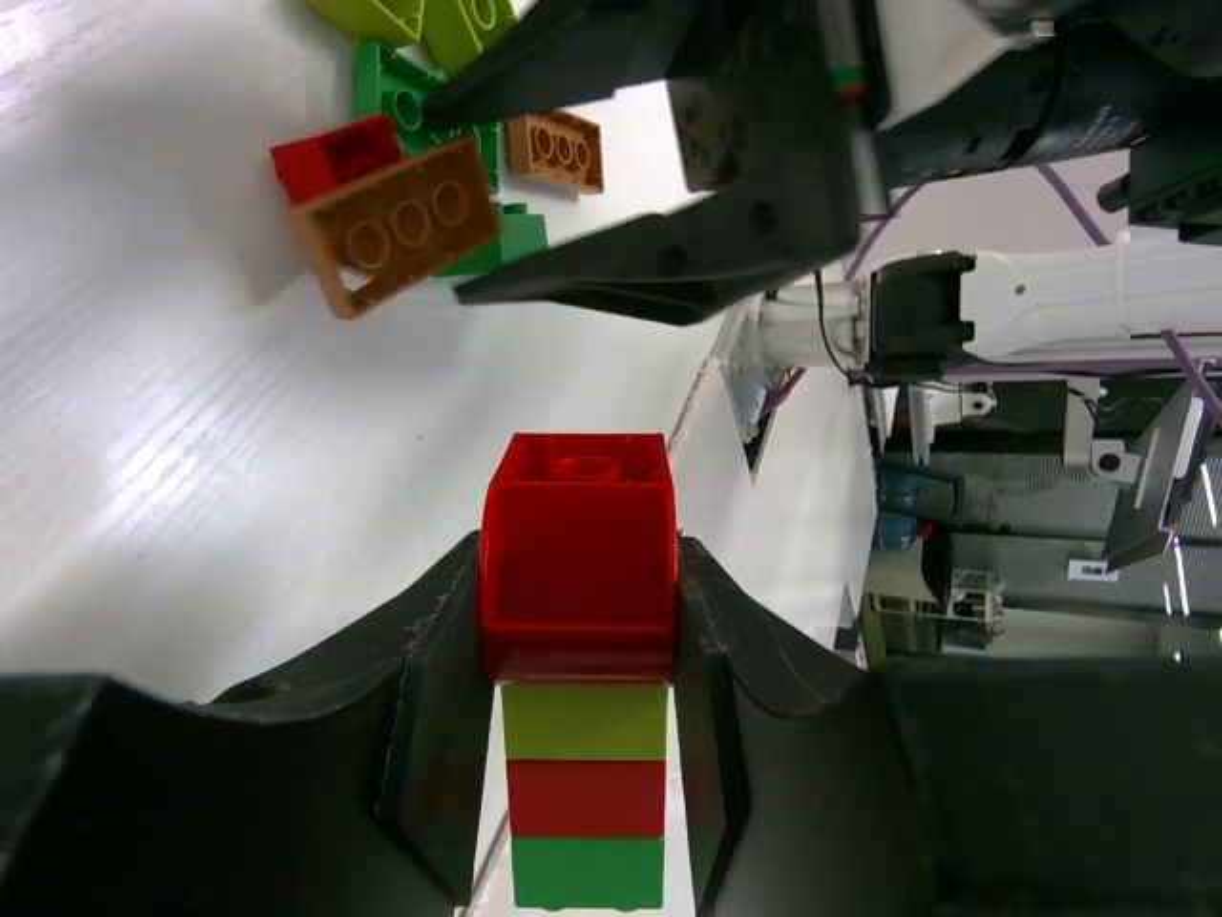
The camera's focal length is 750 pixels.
If the image were wrongly displayed as its mirror image, which way would one look from the red lego at pixel (579,539) to find the green lego at pixel (392,85), right or left?

right

If the green lego at pixel (392,85) and the red lego at pixel (579,539) swapped places, which way would the red lego at pixel (579,539) have to move across the image, left or right?

left

If you crop this photo from the bottom edge upward, is the long green brick at pixel (562,874) the last of the two to be cut away, compared with the green lego at pixel (392,85)?

no

